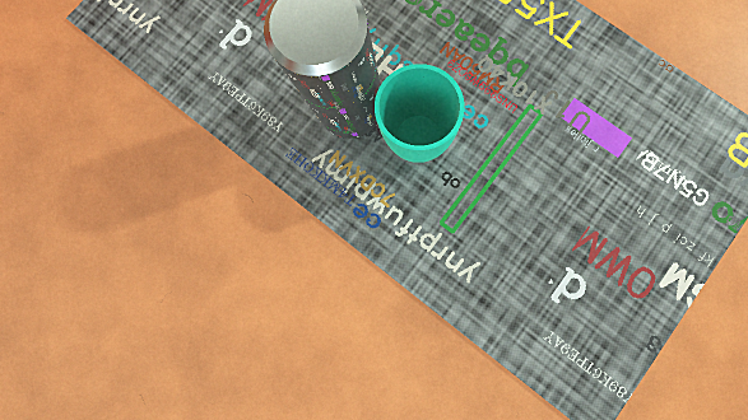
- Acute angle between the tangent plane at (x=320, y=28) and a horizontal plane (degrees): 0
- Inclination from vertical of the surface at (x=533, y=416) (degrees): 90
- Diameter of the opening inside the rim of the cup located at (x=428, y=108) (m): 0.049
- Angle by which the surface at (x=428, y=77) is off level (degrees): 89
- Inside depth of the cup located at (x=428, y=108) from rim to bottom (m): 0.074
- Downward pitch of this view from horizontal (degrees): 83
